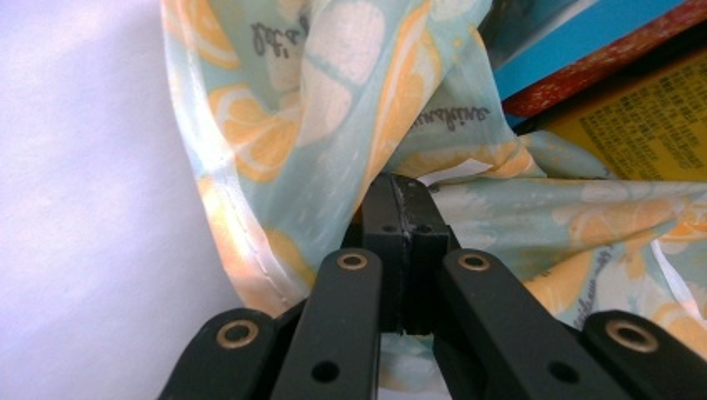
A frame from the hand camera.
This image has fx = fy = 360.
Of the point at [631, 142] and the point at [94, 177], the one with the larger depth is the point at [631, 142].
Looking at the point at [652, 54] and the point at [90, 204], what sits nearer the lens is the point at [90, 204].
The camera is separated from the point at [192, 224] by 8.2 cm.
